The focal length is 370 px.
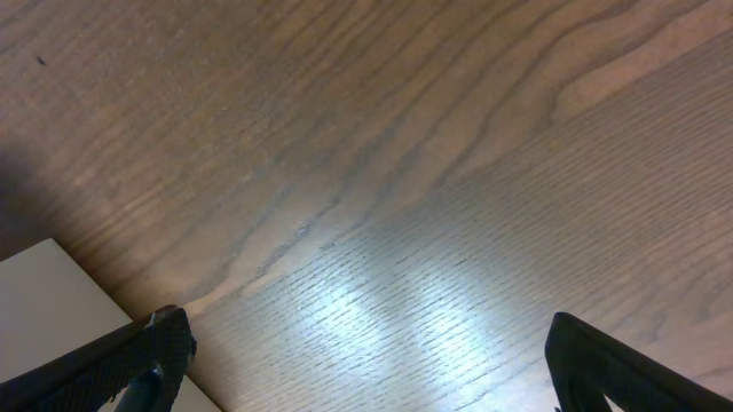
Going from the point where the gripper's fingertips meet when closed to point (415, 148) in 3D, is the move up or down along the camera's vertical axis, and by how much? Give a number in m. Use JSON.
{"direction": "up", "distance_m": 0.068}

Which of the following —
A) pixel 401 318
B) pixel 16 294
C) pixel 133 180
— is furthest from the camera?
pixel 401 318

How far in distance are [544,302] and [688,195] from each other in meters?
0.11

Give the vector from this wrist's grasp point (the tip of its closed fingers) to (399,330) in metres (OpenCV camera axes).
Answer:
(0.025, 0.053, 0.165)

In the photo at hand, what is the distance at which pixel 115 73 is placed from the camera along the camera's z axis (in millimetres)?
205

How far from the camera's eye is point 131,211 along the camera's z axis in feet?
0.76

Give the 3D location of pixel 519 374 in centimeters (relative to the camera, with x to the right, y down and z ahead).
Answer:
(11.6, 12.6, 27.3)

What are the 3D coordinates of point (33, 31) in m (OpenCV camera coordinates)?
(-0.177, -0.093, 0.198)

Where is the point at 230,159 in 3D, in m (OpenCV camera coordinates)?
(-0.079, -0.027, 0.221)

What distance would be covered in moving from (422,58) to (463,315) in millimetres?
169

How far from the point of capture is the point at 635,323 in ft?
0.85

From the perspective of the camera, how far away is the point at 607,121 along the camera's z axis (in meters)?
0.21

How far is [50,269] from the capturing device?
21.8 centimetres

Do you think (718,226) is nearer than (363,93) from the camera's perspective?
No

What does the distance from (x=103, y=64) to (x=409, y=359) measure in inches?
10.55

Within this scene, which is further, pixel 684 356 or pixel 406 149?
pixel 684 356

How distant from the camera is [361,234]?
0.24 meters

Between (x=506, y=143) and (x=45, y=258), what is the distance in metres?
0.28

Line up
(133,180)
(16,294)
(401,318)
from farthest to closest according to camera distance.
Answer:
(401,318)
(133,180)
(16,294)

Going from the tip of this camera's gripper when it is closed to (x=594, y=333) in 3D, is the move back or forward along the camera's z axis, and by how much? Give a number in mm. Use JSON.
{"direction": "back", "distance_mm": 17}

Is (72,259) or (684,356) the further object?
(684,356)

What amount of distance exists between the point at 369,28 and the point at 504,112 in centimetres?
8.9

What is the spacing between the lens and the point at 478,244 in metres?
0.24

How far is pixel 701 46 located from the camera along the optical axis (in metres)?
0.20

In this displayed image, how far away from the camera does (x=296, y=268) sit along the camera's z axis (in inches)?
9.63

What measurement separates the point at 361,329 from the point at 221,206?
12.5cm

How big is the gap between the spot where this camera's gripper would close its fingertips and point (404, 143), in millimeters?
144
